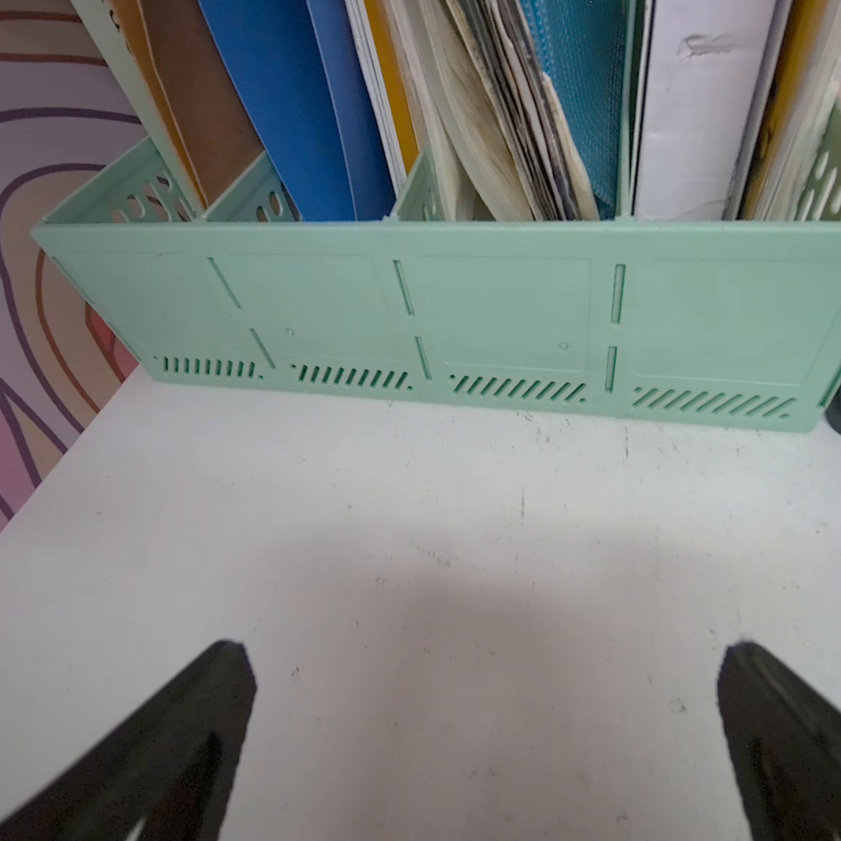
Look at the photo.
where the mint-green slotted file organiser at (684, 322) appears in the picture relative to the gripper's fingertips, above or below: above
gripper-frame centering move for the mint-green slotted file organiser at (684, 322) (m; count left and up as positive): [-0.071, 0.030]
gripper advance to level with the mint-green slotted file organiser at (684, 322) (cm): 10.2
